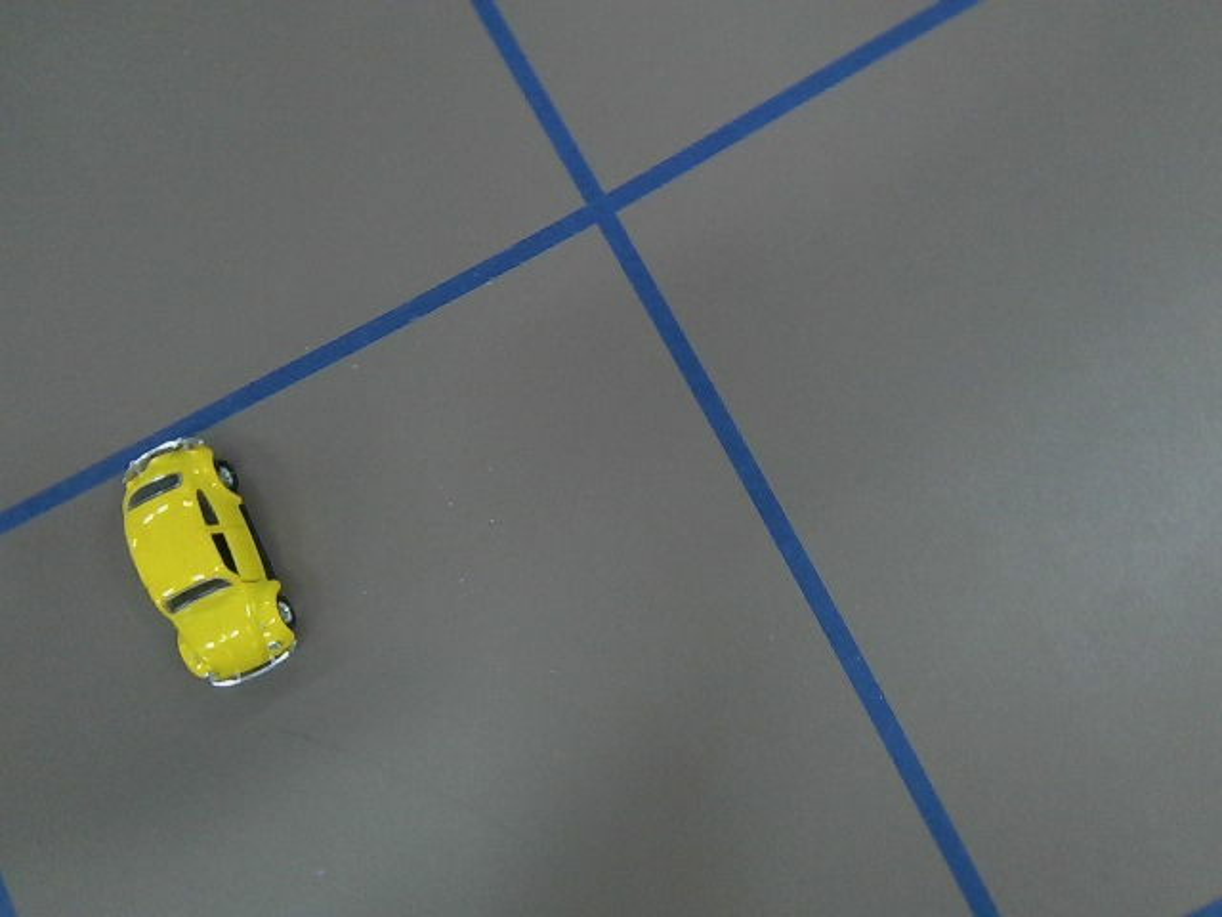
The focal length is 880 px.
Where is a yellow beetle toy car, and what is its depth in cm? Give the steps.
Pixel: (193, 543)
Edge pixels: (154, 447), (250, 676)
Size in pixels = √((250 − 154)² + (676 − 447)²) = 248 px
True size ≈ 11.3 cm
Depth = focal length × true size ÷ size in pixels = 880 × 11.3 ÷ 248 = 40.1 cm
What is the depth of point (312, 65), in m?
0.437
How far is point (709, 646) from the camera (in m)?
0.396
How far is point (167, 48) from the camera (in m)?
0.444
